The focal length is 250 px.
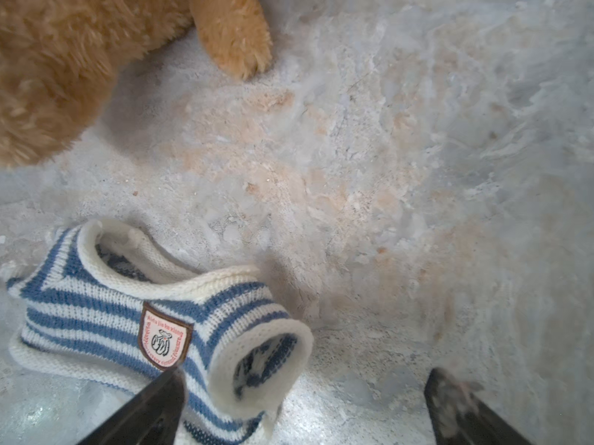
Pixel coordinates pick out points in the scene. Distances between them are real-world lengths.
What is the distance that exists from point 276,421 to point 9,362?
20.2cm

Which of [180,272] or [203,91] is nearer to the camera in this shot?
[180,272]

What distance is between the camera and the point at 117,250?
16.9 cm

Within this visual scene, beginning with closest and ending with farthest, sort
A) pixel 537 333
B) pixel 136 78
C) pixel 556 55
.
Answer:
pixel 537 333 < pixel 556 55 < pixel 136 78

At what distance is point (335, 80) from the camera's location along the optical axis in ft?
0.58

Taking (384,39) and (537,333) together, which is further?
(384,39)

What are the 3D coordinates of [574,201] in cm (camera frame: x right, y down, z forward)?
(15.9, -1.1, 14.2)

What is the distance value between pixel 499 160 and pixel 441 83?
0.192 ft

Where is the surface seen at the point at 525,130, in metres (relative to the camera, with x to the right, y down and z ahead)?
(0.137, -0.051, 0.153)

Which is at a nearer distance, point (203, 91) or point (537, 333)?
point (537, 333)

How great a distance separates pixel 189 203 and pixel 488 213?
19.1 cm

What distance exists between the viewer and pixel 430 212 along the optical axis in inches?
6.03

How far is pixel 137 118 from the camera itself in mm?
198

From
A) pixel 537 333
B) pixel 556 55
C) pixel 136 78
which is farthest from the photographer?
pixel 136 78

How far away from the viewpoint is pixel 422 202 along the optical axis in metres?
0.15

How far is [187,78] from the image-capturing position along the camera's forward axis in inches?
7.76

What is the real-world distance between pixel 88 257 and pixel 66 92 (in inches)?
3.33

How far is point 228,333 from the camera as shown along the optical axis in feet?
0.40

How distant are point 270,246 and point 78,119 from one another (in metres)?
0.13

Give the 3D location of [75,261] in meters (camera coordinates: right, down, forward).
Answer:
(-0.128, 0.021, 0.146)

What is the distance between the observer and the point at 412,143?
0.16 metres

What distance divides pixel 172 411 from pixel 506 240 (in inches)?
7.18

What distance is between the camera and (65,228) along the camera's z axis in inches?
7.54
